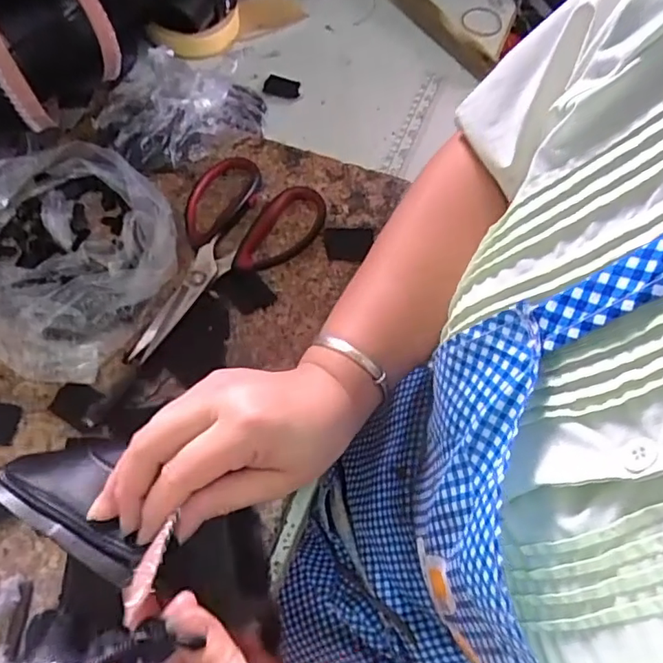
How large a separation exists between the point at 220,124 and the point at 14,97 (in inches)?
5.95

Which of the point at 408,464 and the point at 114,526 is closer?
the point at 114,526

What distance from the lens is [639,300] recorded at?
0.182m

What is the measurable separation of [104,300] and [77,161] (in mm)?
131

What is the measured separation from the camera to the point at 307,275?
422 mm

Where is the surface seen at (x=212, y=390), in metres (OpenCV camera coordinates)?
(-0.058, 0.029, 0.266)

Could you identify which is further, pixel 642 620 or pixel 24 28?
pixel 24 28

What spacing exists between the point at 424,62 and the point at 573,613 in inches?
21.13

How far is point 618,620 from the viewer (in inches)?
6.64

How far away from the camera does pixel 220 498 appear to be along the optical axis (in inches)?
10.52

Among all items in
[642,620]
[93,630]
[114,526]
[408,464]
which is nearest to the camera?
[642,620]

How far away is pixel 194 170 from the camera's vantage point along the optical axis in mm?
469

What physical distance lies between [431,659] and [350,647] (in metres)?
0.090

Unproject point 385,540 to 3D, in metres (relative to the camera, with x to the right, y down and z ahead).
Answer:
(0.042, 0.161, 0.399)

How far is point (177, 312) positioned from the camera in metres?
0.402

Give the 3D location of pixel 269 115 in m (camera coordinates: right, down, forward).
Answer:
(-0.056, -0.201, 0.524)

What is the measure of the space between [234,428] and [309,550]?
27.9 centimetres

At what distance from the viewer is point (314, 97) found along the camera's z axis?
1.777 feet

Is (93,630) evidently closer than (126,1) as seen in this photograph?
Yes

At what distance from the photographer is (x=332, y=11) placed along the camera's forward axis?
0.605 meters

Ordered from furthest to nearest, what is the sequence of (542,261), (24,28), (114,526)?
(24,28) > (114,526) > (542,261)

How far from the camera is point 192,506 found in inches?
10.29

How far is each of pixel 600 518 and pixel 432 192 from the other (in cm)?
22.3
